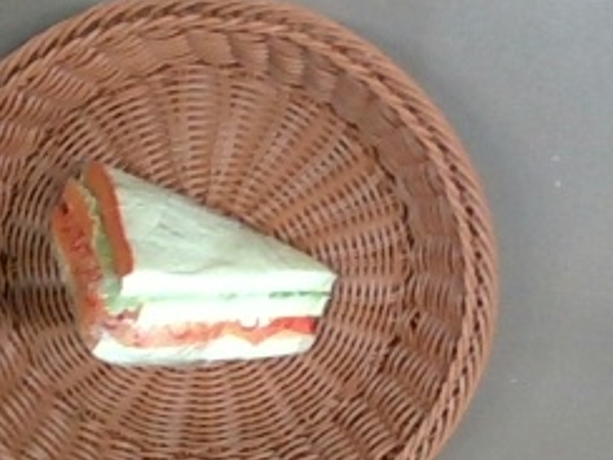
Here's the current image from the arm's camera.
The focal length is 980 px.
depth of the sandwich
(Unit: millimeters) 408
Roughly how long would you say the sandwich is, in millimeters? 136
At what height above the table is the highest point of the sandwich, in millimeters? 133
